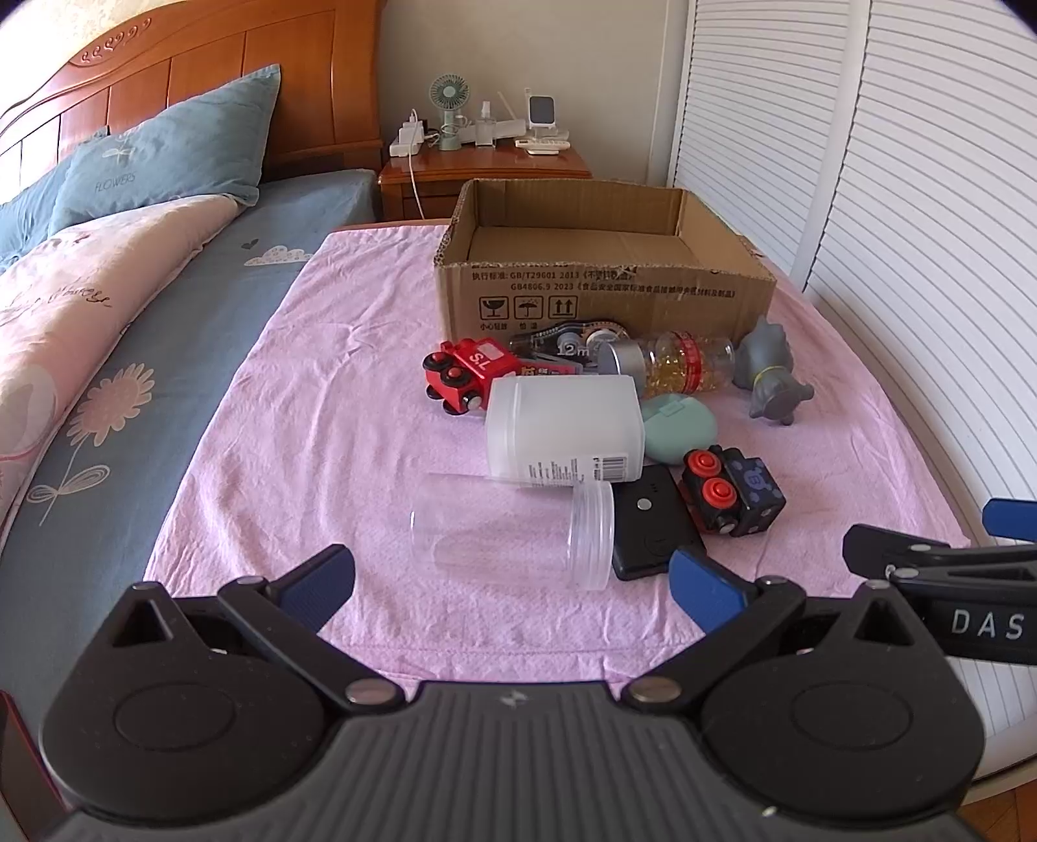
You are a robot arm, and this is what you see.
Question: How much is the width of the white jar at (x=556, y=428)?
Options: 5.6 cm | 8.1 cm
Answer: 8.1 cm

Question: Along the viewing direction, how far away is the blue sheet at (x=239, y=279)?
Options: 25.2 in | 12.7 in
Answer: 25.2 in

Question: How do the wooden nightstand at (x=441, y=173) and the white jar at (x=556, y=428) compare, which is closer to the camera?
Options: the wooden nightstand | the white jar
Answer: the white jar

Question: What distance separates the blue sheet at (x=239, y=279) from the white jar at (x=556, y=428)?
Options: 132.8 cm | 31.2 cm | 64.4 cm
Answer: 64.4 cm

